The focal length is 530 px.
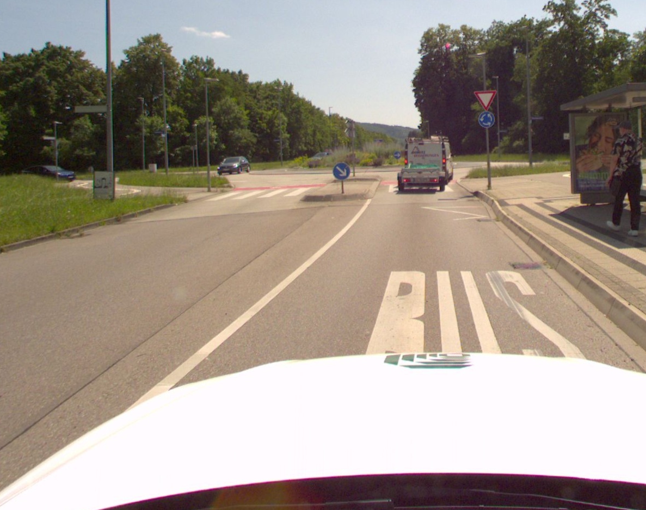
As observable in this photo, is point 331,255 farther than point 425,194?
No

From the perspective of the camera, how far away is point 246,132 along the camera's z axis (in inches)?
3022

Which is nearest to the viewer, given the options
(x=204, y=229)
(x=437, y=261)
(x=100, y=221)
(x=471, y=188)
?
(x=437, y=261)

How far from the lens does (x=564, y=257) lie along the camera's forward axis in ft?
21.2

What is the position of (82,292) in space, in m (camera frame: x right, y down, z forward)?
(-2.74, 0.37, 7.09)

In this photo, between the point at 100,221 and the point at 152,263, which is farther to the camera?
the point at 100,221

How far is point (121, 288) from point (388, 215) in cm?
737

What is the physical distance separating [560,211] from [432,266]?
5432mm

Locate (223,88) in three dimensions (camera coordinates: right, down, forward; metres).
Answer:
(-14.11, -24.10, 78.42)

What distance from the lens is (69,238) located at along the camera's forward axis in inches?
528

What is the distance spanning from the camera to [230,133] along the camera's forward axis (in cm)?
7516

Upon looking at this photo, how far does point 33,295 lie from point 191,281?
6.02 feet

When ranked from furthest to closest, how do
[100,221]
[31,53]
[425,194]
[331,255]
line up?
[31,53] → [425,194] → [100,221] → [331,255]

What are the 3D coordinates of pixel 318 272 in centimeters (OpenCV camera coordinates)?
(0, 20, 725)

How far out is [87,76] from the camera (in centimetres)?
7447

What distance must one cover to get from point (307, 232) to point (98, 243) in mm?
4320

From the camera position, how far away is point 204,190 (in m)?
27.0

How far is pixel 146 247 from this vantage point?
10532mm

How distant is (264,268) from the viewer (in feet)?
25.0

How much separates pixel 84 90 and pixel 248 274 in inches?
3028

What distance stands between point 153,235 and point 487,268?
309 inches

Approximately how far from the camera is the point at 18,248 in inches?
476

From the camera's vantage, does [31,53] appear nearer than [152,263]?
No
